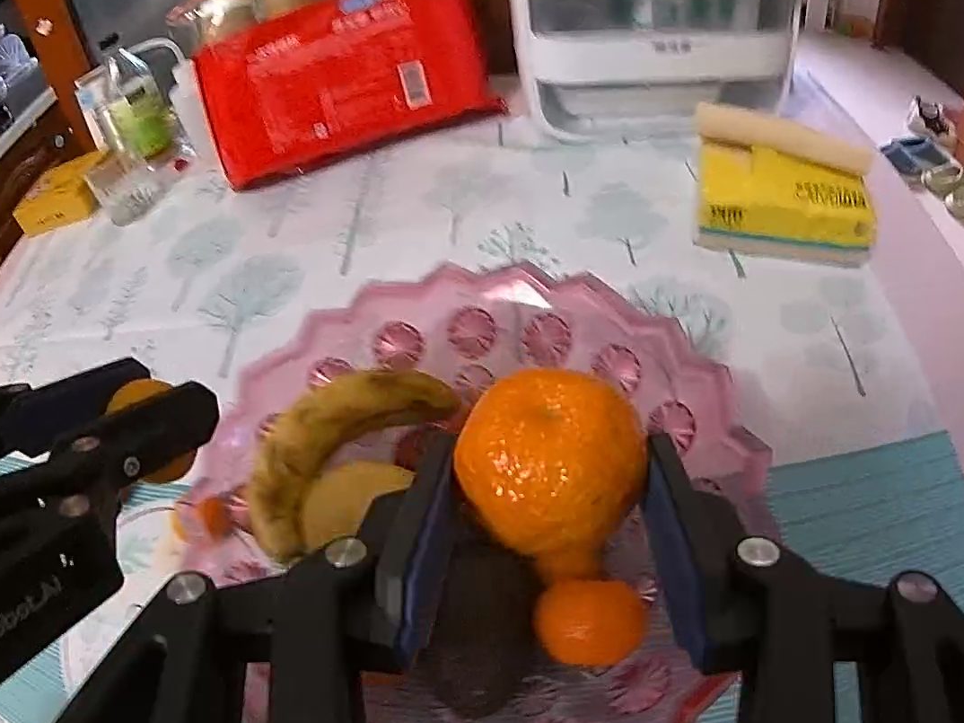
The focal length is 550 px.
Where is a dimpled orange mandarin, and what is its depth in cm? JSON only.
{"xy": [549, 462], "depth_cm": 9.9}
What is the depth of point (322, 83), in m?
0.46
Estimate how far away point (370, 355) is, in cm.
29.7
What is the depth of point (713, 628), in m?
0.07
